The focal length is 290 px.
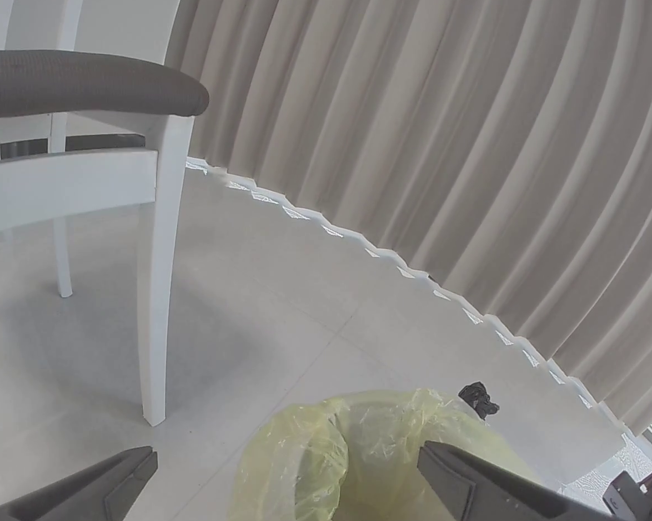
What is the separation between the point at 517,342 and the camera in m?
1.21

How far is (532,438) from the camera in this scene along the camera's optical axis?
679 millimetres

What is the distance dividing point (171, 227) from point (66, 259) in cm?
43.5

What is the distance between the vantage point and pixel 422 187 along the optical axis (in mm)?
1284

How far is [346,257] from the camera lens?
122.2 centimetres

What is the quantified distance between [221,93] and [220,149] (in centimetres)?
33.5

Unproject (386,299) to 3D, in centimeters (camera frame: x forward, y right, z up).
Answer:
(103.4, 22.1, -13.6)

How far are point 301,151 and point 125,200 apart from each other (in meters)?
1.38

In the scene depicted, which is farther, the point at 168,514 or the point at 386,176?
the point at 386,176

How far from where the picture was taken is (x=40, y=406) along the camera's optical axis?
271 mm

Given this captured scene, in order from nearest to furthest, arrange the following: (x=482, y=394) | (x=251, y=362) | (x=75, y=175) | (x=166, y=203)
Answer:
(x=75, y=175) → (x=166, y=203) → (x=482, y=394) → (x=251, y=362)

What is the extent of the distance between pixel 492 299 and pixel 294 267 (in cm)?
88.5

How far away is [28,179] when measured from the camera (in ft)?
0.35

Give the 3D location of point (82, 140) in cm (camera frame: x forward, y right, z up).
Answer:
(128.6, -137.9, 77.6)

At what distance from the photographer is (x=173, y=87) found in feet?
0.51

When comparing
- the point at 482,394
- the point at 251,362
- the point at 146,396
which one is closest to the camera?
the point at 146,396

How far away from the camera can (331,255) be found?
1184 millimetres

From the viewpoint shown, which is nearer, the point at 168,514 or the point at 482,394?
the point at 168,514

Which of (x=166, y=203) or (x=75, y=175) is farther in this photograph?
(x=166, y=203)

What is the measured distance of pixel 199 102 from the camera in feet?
0.58

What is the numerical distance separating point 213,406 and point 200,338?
166 mm

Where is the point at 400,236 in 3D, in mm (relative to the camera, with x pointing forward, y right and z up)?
(1385, 356, 119)

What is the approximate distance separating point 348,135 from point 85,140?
1500 millimetres
